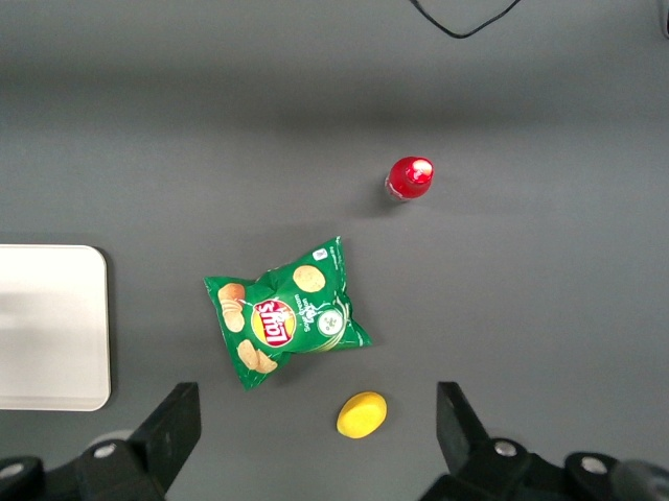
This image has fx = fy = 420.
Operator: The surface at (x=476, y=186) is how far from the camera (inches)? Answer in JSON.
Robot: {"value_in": 23.9}
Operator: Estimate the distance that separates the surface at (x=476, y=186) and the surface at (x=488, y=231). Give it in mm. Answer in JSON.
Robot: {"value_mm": 69}
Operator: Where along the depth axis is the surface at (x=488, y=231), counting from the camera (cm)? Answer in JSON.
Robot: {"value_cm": 61.2}
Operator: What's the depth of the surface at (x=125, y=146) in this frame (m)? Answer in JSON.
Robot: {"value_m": 0.602}
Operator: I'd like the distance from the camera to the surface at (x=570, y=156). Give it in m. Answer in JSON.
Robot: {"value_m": 0.608}
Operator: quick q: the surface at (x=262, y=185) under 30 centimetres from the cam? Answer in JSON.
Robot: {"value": false}
